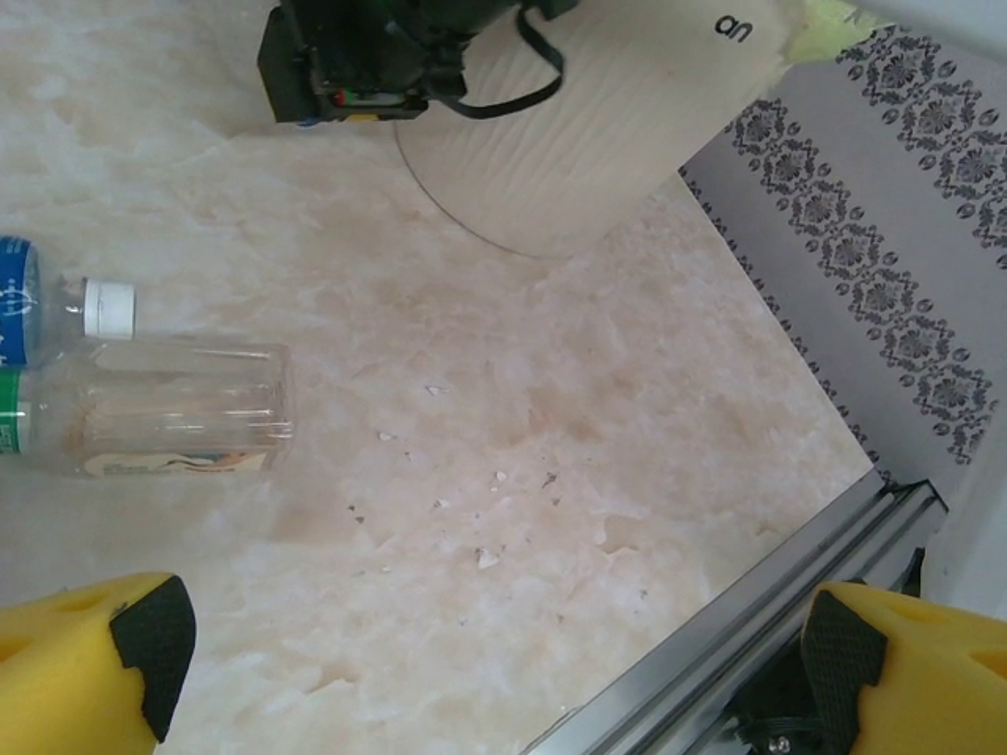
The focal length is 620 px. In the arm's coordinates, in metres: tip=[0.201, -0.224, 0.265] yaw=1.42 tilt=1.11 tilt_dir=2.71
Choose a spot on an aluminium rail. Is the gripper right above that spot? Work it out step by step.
Aluminium rail: pixel (740, 645)
Going straight down, the gripper lands at: (228, 721)
Gap right in the image ≈ 0.336 m
Gap up in the image ≈ 0.064 m
Image right, in the arm's axes = (cos(yaw), sin(yaw)) = (cos(1.42), sin(1.42)) = (0.150, 0.989)
Image up, in the arm's axes = (-sin(yaw), cos(yaw)) = (-0.989, 0.150)
Move = gap right × image right + gap up × image up = 0.336 × (0.150, 0.989) + 0.064 × (-0.989, 0.150) = (-0.013, 0.342) m
Goal = tip + move = (0.201, -0.224) + (-0.013, 0.342) = (0.188, 0.118) m
Length of the move = √((-0.013)² + 0.342²) = 0.342 m
Lined up (within 0.02 m)? 0.342 ≥ 0.02, so no
